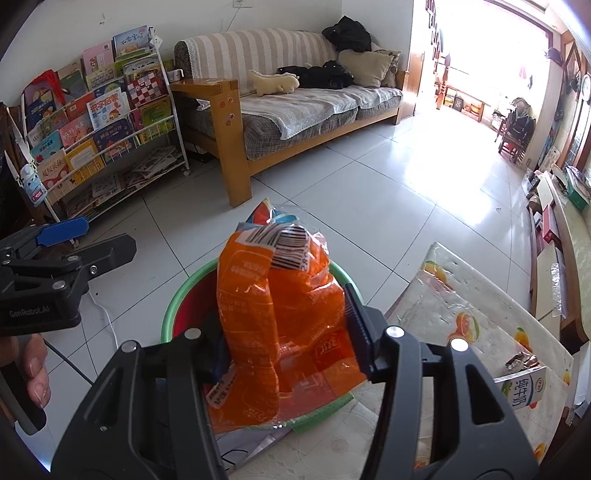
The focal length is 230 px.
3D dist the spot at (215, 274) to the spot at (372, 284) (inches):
25.7
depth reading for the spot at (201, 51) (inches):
35.5
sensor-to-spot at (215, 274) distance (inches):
12.2
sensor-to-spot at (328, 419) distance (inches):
7.4
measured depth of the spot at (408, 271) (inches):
32.8
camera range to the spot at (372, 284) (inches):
31.5
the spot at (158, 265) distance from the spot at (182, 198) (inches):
17.4
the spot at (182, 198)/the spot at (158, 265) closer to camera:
spot at (158, 265)
